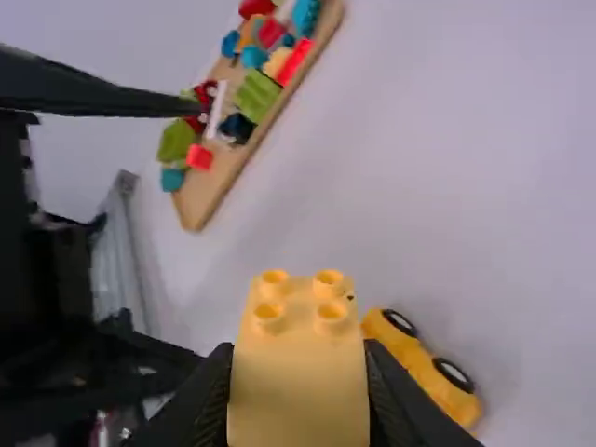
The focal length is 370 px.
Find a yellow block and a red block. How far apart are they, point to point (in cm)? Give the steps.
Yellow block: at (299, 390), depth ≈ 8.0 cm
Red block: at (199, 158), depth ≈ 56.0 cm
Gap in the image plane ≈ 20.8 cm
Depth gap = 56.0 − 8.0 = 48.0 cm
Straight-line distance = √(gap in the image plane² + depth gap²) = √(20.8² + 48.0²) = 52.3 cm
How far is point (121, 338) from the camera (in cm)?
16.6
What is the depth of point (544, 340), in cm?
20.6
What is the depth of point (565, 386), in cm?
19.4
